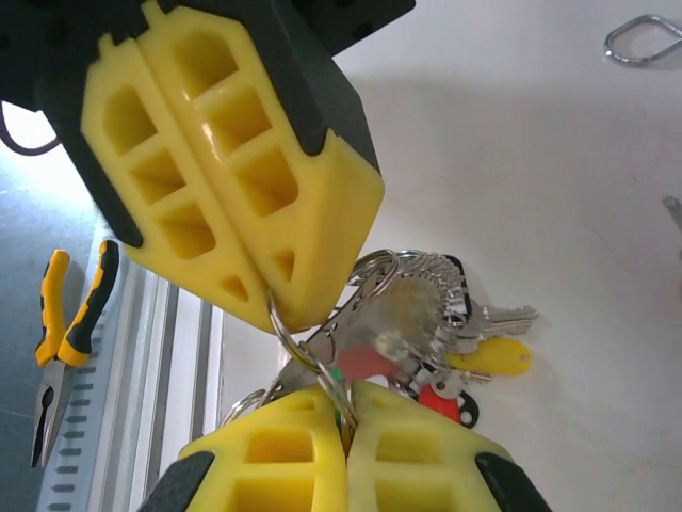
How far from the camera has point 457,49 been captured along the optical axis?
0.334 meters

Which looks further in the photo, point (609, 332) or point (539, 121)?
point (539, 121)

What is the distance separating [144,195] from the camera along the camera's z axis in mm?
82

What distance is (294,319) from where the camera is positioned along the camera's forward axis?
0.082 metres

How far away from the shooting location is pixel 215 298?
0.275 feet

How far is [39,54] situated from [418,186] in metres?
0.242

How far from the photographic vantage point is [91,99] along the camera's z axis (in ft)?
0.266

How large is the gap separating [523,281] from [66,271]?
346 mm

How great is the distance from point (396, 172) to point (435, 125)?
4.8cm

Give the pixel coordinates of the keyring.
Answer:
[275,320]

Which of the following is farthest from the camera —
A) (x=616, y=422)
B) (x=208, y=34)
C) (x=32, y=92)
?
(x=616, y=422)

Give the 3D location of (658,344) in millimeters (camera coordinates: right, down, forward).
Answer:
(175, 48, 227)

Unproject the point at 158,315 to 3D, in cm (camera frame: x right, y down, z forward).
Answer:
(-13.4, 4.4, 31.0)

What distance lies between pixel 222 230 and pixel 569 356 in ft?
0.742

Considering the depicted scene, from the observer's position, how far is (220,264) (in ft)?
0.267

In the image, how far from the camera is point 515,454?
22.4 centimetres

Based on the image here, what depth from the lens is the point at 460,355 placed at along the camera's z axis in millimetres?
239

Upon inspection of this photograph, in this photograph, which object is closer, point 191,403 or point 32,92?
point 32,92
